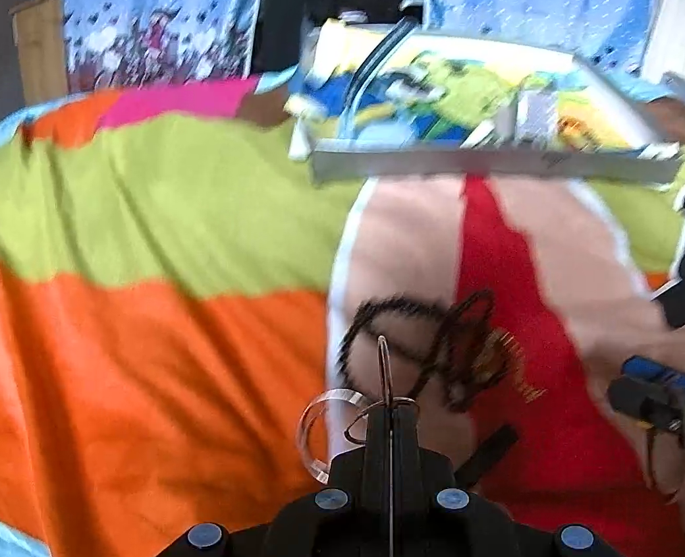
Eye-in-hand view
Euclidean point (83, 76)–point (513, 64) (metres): 1.094
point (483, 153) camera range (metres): 0.263
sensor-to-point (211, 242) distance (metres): 0.276
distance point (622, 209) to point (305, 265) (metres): 0.273
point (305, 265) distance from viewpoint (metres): 0.254
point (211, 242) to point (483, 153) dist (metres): 0.201
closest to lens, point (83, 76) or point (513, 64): point (513, 64)
